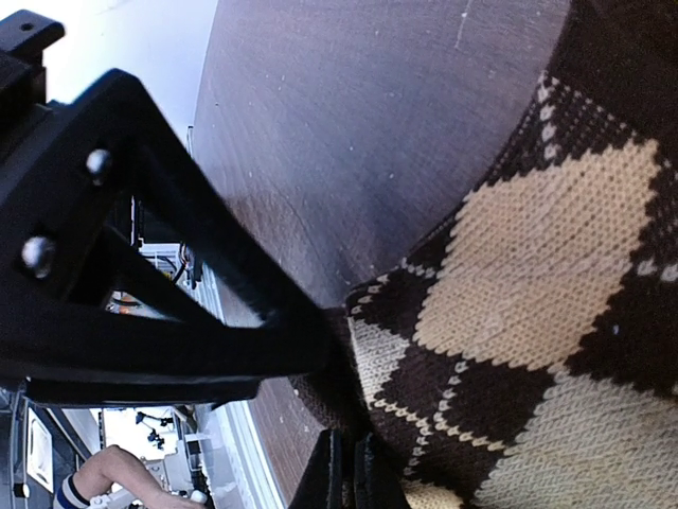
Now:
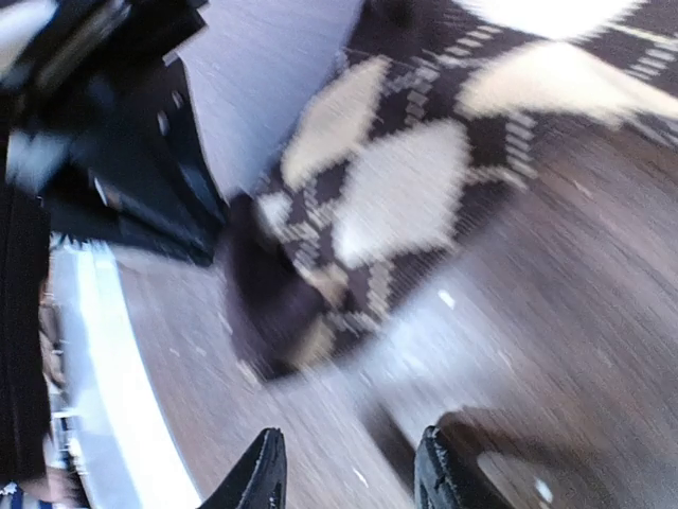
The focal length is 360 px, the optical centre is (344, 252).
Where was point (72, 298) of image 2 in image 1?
hidden
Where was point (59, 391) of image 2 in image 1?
[189, 420]
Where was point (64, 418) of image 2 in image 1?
[195, 444]
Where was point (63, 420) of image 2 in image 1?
[194, 446]
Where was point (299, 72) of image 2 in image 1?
[378, 68]
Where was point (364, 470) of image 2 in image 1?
out of view
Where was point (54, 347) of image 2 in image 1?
hidden
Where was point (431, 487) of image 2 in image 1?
on the gripper
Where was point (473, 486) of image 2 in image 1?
on the gripper
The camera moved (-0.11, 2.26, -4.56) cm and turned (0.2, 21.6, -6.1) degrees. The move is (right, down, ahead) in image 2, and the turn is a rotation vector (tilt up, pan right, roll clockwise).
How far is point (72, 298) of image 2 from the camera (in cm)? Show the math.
Match in image 1: hidden, so can't triangulate
Depth: about 40.8 cm
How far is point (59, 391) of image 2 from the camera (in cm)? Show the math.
Match in image 1: (189, 420)
Lens distortion: too large to triangulate
Depth: about 47.7 cm
